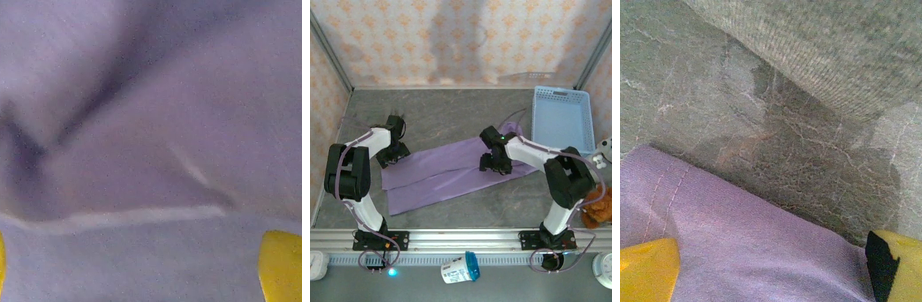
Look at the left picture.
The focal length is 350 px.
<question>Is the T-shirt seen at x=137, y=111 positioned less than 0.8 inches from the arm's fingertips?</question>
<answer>No.</answer>
